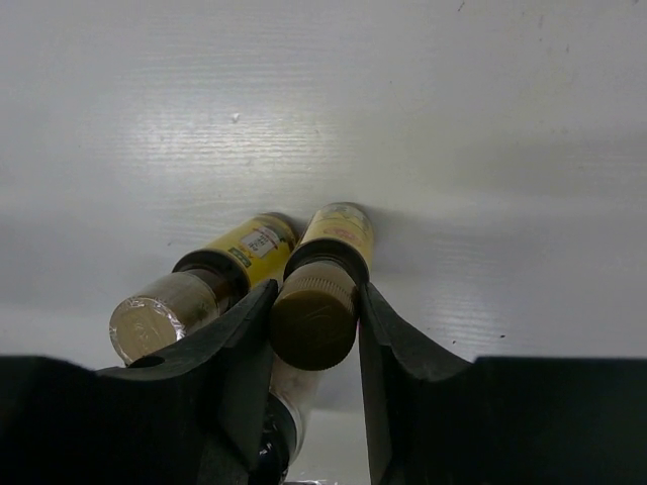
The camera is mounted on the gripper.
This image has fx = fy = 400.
### Looking at the tan cap at <313, 317>, how wide is it? I need it in cm. Return JSON.
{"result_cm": 3}

### How far is the bottle at <209, 280> from where the picture was taken? I need it in cm. Return JSON.
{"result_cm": 15}

